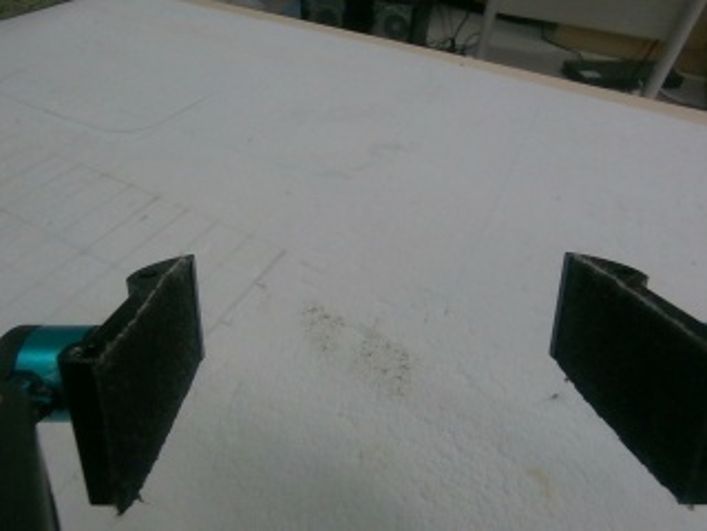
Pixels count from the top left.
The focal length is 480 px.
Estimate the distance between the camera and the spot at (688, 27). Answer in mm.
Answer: 1493 millimeters
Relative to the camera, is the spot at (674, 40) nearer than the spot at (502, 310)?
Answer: no
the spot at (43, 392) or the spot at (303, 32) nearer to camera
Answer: the spot at (43, 392)
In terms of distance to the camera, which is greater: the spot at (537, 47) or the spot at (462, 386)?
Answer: the spot at (537, 47)
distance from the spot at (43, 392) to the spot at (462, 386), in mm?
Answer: 139 millimeters
